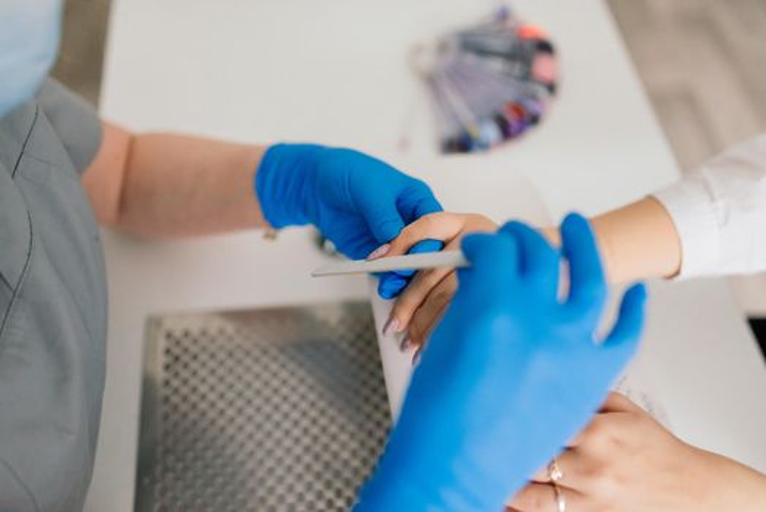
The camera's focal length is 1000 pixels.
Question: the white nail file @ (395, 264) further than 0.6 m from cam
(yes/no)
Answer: yes

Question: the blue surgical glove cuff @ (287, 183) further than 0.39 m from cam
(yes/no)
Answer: yes

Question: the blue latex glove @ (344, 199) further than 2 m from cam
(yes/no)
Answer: no

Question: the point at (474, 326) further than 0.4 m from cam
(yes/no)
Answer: yes

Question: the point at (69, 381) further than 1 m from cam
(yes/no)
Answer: no

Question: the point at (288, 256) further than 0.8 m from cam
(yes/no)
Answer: yes

